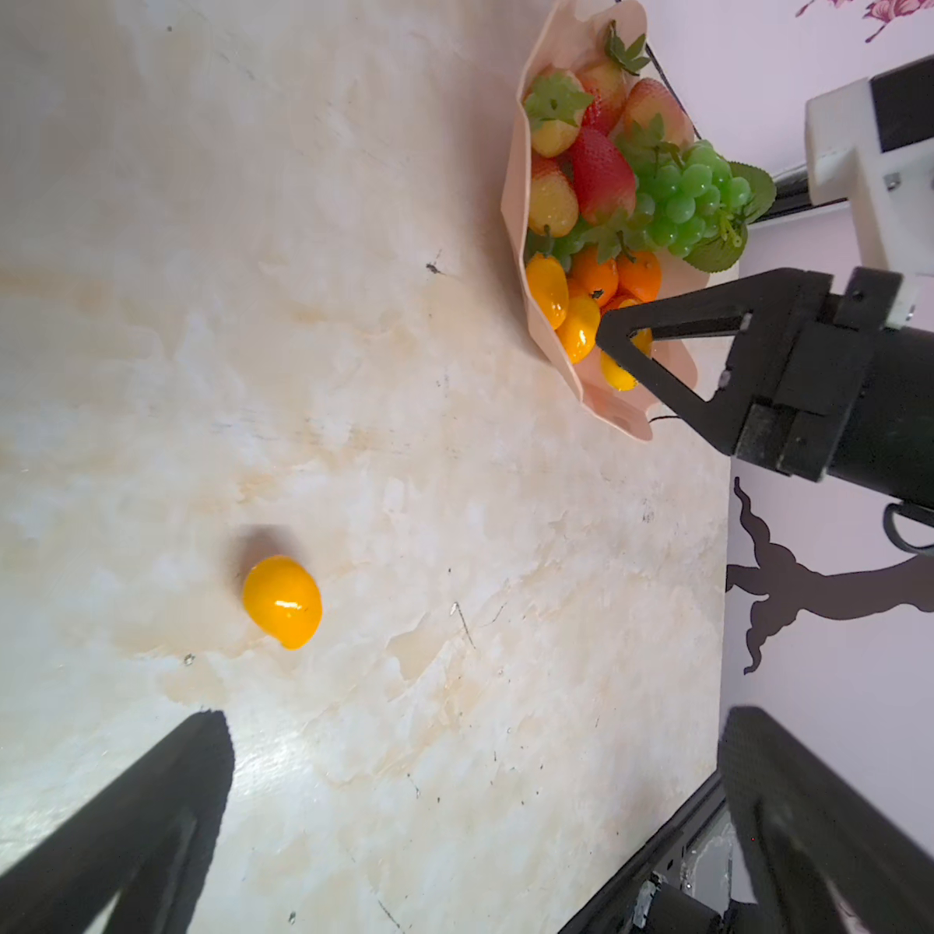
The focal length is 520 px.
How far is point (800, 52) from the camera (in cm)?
56.0
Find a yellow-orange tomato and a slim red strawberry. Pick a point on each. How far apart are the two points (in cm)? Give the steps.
Yellow-orange tomato: pixel (544, 270), depth ≈ 29.0 cm
Slim red strawberry: pixel (601, 170), depth ≈ 30.5 cm
Offset across the image ≈ 6.9 cm
Depth offset = 30.5 - 29.0 = 1.5 cm
Distance = √(offset across the image² + depth offset²) = √(6.9² + 1.5²) = 7.1 cm
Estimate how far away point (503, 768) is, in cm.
33.7
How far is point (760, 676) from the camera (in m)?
0.72
